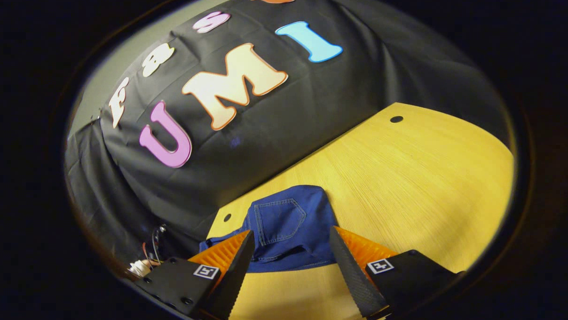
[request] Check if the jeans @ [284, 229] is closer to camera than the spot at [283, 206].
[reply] yes
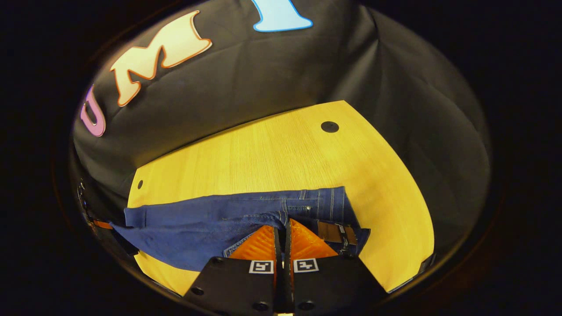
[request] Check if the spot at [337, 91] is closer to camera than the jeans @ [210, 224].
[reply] no
